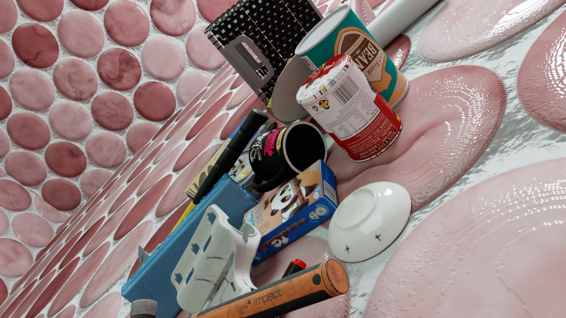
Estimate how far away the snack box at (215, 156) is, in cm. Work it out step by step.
Endpoints: (262, 123), (189, 198)
Physical span ~ 21.0 cm
Span in pixels = sqrt((262 - 189)**2 + (198 - 123)**2) = 105 px
Focal length ~ 410 px
Depth = focal length * physical span / span in pixels = 410 * 21.0 / 105 = 82.0 cm
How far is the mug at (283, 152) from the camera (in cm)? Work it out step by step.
Endpoints: (252, 184), (326, 143)
Physical span ~ 13.0 cm
Span in pixels = sqrt((326 - 252)**2 + (184 - 143)**2) = 85 px
Depth = focal length * physical span / span in pixels = 410 * 13.0 / 85 = 62.7 cm
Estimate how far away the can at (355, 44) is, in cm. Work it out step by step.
Endpoints: (324, 17), (394, 107)
Physical span ~ 16.8 cm
Span in pixels = sqrt((394 - 324)**2 + (107 - 17)**2) = 114 px
Depth = focal length * physical span / span in pixels = 410 * 16.8 / 114 = 60.4 cm
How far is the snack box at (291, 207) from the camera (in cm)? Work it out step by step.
Endpoints: (252, 263), (337, 202)
Physical span ~ 14.2 cm
Span in pixels = sqrt((337 - 252)**2 + (263 - 202)**2) = 105 px
Depth = focal length * physical span / span in pixels = 410 * 14.2 / 105 = 55.4 cm
